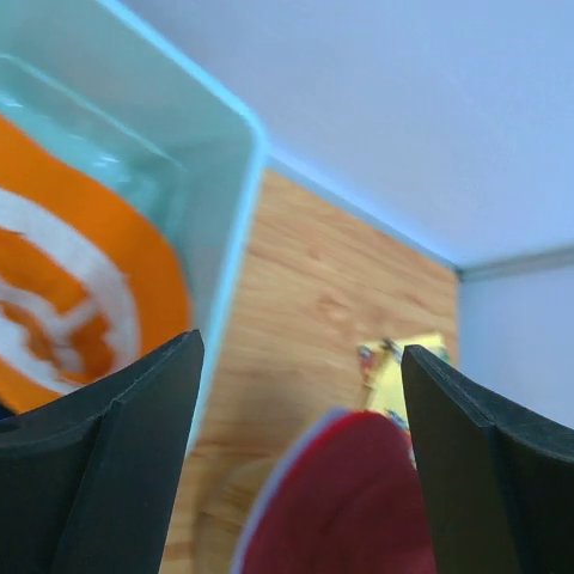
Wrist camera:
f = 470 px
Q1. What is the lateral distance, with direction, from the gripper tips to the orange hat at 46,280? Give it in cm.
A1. Something like 21 cm to the left.

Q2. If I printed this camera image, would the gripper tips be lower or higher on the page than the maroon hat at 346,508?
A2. In the camera image, the gripper tips appear higher than the maroon hat at 346,508.

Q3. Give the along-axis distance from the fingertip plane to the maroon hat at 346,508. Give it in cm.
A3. 2 cm from the fingertips.

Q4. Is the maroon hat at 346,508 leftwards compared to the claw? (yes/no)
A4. No

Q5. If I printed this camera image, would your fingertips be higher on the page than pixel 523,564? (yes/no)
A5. Yes.

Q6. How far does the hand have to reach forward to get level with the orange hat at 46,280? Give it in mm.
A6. 165 mm along the approach axis.

